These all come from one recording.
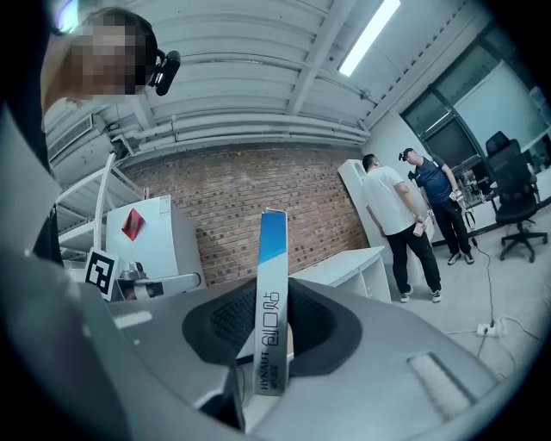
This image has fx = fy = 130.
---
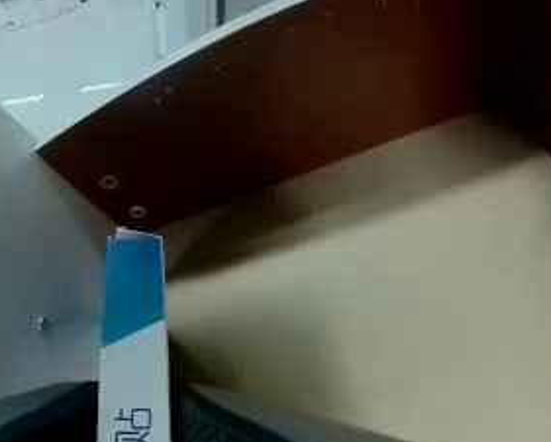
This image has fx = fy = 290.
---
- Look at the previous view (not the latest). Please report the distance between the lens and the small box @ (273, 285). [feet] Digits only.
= 0.3
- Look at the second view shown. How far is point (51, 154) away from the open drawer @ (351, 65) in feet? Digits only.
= 0.5
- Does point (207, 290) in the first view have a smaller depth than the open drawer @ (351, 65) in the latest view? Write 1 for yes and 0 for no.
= 1
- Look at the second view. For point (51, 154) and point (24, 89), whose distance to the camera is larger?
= point (24, 89)
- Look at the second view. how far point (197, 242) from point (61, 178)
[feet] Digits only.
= 0.3
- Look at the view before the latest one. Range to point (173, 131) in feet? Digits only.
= 3.7
